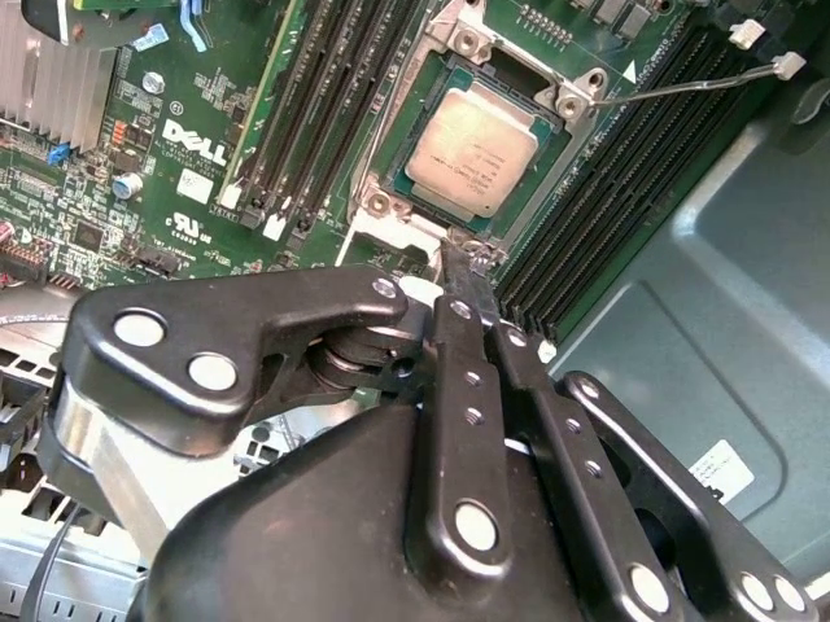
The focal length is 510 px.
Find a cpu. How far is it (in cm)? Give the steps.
Pixel: (472, 153)
Endpoints: (442, 203), (505, 100)
Size in pixels = sqrt((505 - 442)^2 + (203 - 100)^2) = 121 px
Physical size ≈ 4.6 cm
Depth = focal length * physical size / size in pixels = 510 * 4.6 / 121 = 19.4 cm
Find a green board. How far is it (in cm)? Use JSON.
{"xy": [196, 196], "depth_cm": 21.9}
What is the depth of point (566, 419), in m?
0.095
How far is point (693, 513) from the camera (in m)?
0.092
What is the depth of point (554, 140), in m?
0.207
